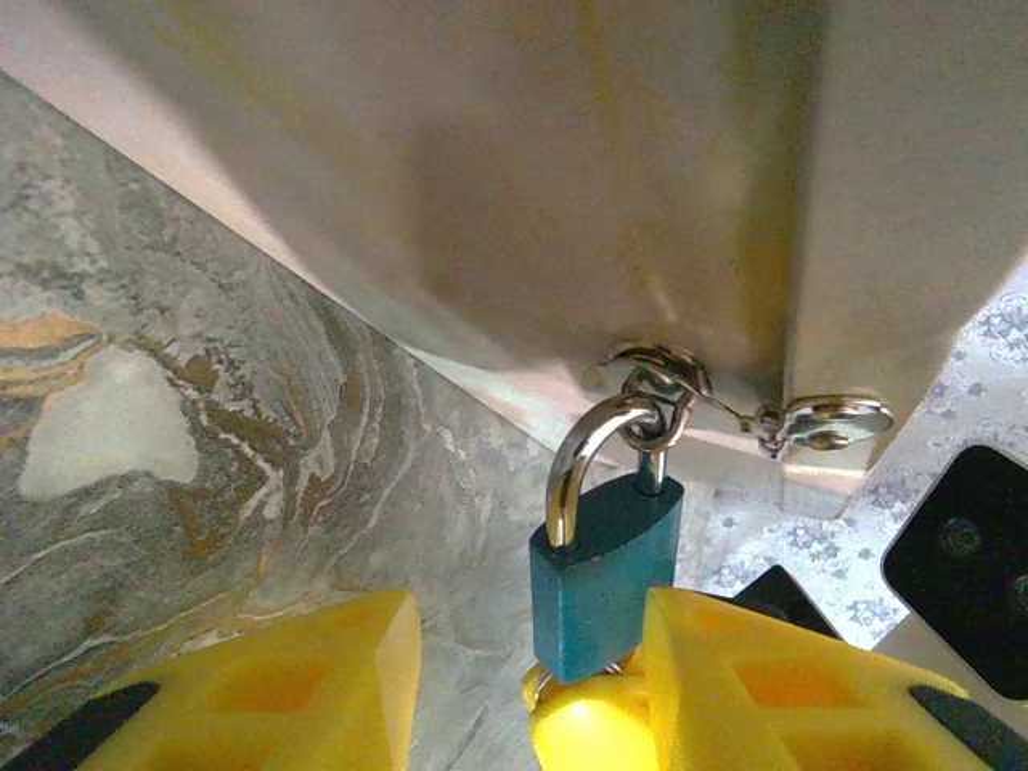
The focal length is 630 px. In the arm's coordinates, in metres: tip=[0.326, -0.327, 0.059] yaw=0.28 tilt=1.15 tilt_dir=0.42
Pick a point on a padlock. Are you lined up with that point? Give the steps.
Padlock: pixel (603, 561)
Spot straight below the gripper: (530, 623)
Gap right in the image ≈ 0.006 m
Gap up in the image ≈ 0.010 m
Image right, in the arm's axes = (cos(yaw), sin(yaw)) = (cos(0.28), sin(0.28)) = (0.961, 0.276)
Image up, in the arm's axes = (-sin(yaw), cos(yaw)) = (-0.276, 0.961)
Move = gap right * image right + gap up * image up = 0.006 * (0.961, 0.276) + 0.010 * (-0.276, 0.961) = (0.003, 0.011) m
Goal = tip + move = (0.326, -0.327) + (0.003, 0.011) = (0.329, -0.316) m
Distance to move = sqrt(0.003^2 + 0.011^2) = 0.011 m
Lined up (within 0.02 m)? 0.011 < 0.02, so yes
